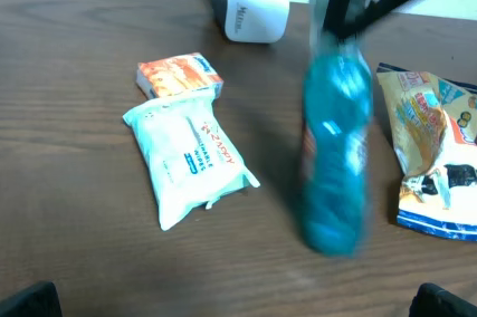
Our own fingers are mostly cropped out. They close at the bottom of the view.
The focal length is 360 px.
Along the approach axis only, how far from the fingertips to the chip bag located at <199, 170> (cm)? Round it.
18 cm.
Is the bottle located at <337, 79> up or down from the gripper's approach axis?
Up.
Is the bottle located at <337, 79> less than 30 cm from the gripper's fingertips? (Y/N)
Y.
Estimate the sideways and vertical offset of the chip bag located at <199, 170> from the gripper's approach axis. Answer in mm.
Left 25 mm / down 49 mm.
